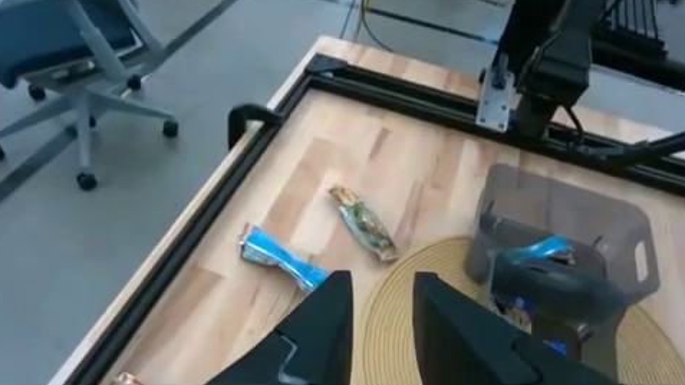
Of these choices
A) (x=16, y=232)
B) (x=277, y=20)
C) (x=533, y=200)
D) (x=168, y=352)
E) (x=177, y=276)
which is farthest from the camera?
(x=277, y=20)

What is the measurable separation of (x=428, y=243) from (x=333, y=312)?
0.519 m

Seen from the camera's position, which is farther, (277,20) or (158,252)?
(277,20)

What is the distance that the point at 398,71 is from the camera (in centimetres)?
85.6

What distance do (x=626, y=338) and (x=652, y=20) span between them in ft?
2.341

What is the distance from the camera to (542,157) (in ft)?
2.420

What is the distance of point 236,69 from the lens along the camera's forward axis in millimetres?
2288

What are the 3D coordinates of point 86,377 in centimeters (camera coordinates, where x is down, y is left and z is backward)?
(16.8, 23.3, -41.3)

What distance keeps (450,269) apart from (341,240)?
13.7 centimetres

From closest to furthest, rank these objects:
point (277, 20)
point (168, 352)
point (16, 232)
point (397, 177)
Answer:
point (168, 352) < point (397, 177) < point (16, 232) < point (277, 20)

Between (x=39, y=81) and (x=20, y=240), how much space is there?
522 mm

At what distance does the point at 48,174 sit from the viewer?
5.558ft

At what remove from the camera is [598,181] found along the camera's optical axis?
0.710 meters

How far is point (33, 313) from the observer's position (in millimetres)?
1324

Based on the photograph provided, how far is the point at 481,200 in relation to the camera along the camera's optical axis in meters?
0.566

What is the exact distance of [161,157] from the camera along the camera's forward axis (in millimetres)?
1817

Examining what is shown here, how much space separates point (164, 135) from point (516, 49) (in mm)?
1430

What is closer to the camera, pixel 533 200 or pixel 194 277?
pixel 194 277

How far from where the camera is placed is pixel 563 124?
78.7 cm

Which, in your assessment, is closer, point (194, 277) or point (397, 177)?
point (194, 277)

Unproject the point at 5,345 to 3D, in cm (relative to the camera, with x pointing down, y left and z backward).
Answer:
(42.2, 93.2, -125.0)

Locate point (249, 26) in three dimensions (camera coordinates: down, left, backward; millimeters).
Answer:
(-912, 514, -2586)

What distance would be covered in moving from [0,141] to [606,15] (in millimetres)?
2033
